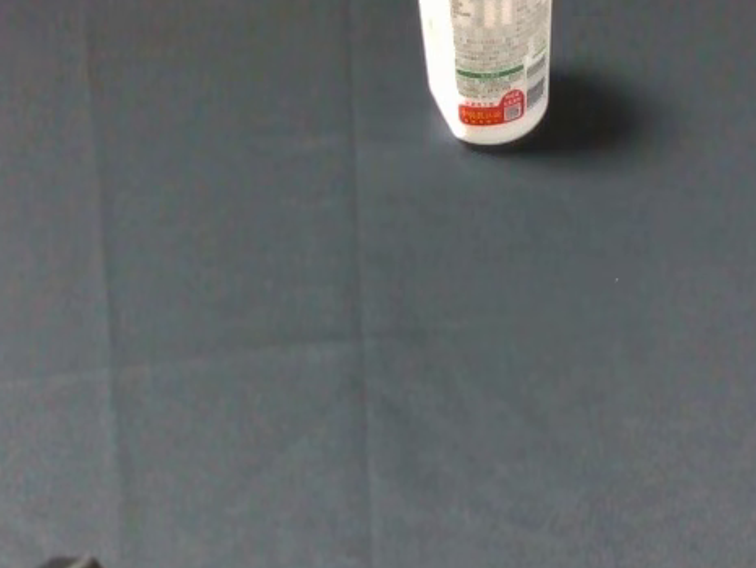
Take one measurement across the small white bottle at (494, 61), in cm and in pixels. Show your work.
Real span ≈ 5.3 cm
Endpoints: (426, 61), (548, 61)
Span in pixels = 548 - 426 = 122 px
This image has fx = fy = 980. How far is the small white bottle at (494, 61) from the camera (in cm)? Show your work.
Distance = focal length × real span / span in pixels = 980 × 5.3 / 122 = 42.6 cm
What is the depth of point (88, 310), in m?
0.42
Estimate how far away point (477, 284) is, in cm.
42.2
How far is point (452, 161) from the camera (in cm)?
45.1
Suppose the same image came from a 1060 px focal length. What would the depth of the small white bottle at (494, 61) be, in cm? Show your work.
Distance = focal length × real span / span in pixels = 1060 × 5.3 / 122 = 46.0 cm
